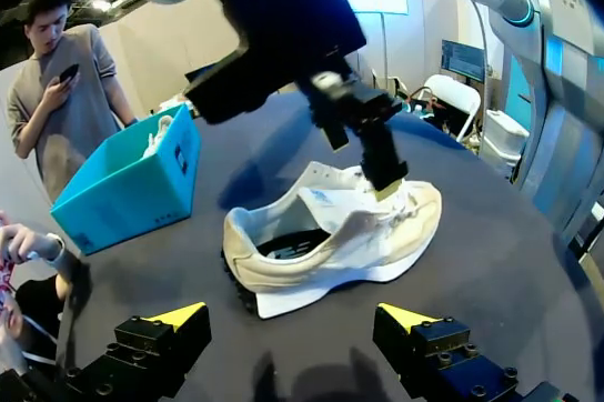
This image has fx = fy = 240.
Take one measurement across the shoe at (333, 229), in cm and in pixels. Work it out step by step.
True size: about 13.3 cm
Opposite edges: (312, 162), (349, 281)
Apparent size = sqrt((349 - 312)^2 + (281 - 162)^2) = 125 px
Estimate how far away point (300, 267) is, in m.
0.20
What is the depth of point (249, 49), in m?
0.10
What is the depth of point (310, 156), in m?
0.49
